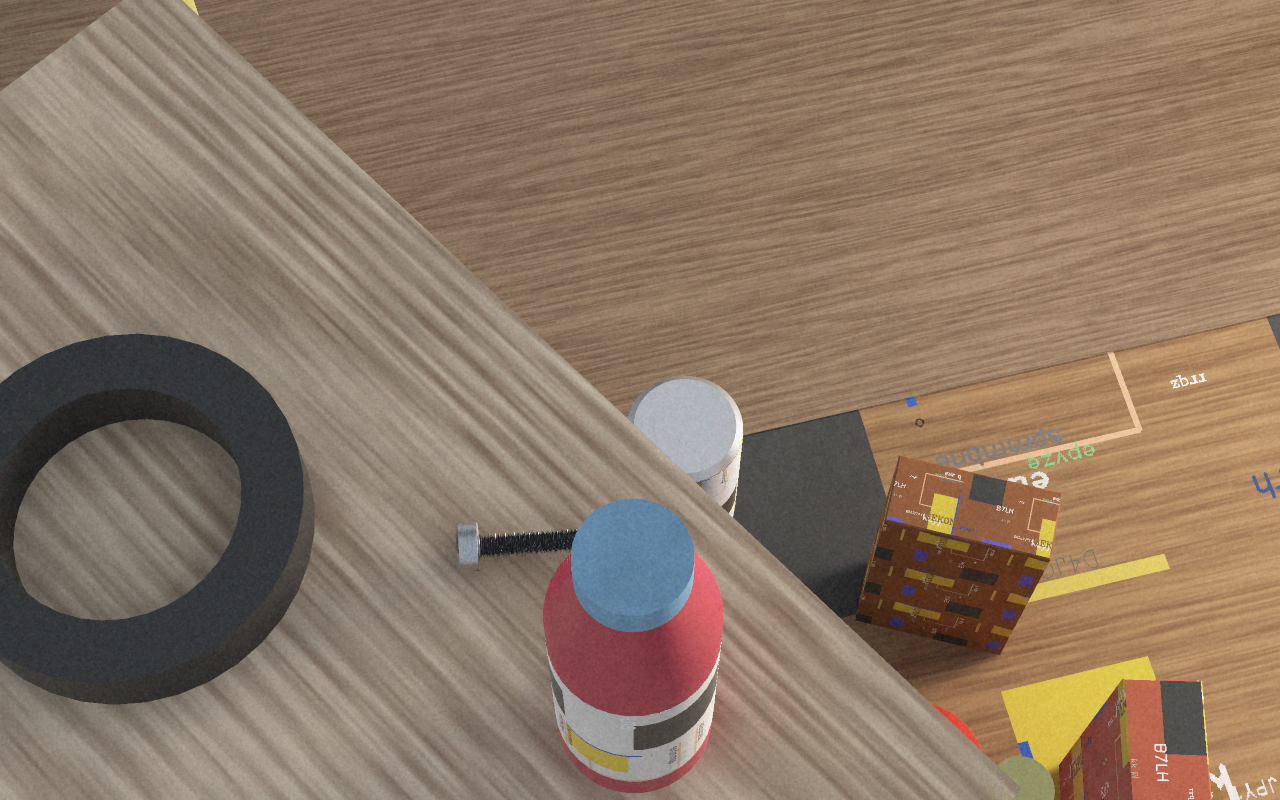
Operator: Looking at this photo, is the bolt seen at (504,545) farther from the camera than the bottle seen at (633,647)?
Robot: yes
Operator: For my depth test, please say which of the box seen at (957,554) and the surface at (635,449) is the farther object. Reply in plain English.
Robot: From the camera's viewpoint, the farther of the box seen at (957,554) and the surface at (635,449) is the box seen at (957,554).
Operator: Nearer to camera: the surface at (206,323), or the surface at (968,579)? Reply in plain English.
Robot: Looking at the surface at (206,323) and the surface at (968,579), what sits nearer the lens is the surface at (206,323).
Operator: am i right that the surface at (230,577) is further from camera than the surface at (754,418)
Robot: no
